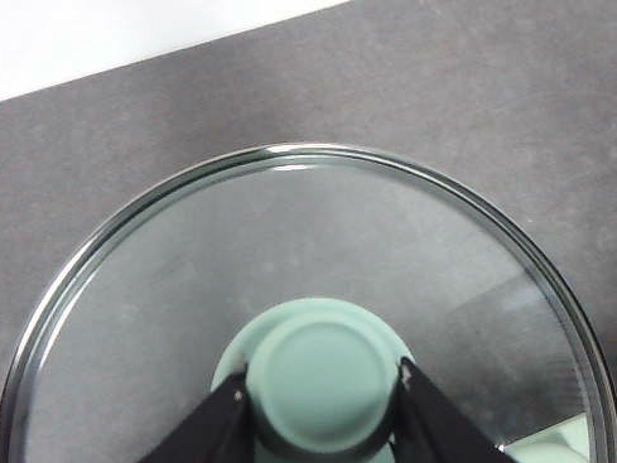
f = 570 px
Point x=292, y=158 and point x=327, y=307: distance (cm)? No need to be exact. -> Around 7 centimetres, point to point.
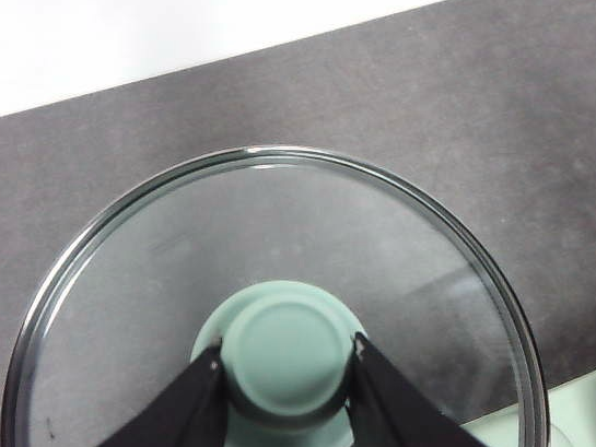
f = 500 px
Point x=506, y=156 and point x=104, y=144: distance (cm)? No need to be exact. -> Around 36 centimetres, point to point.
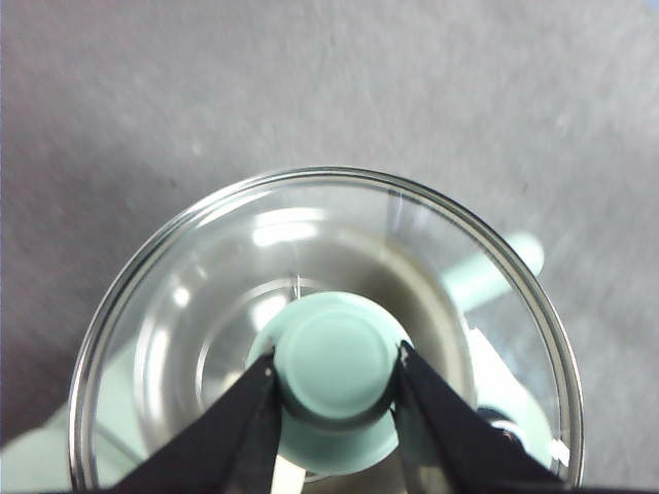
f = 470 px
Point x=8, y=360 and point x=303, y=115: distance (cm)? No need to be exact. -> Around 30 centimetres, point to point.
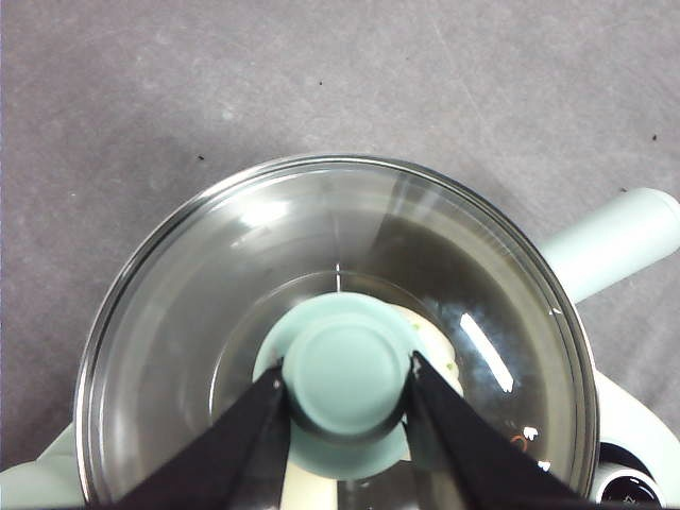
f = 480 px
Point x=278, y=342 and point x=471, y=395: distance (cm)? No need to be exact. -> Around 7 centimetres, point to point.
